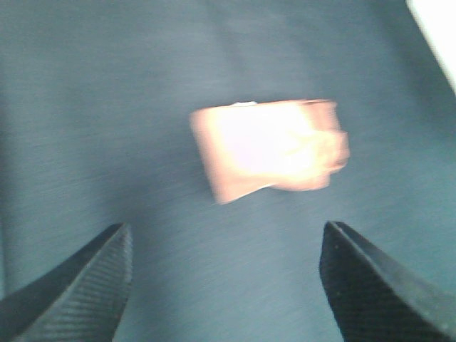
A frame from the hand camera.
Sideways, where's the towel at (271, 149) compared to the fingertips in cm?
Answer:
6.3 right
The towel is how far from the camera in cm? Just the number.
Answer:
45.5
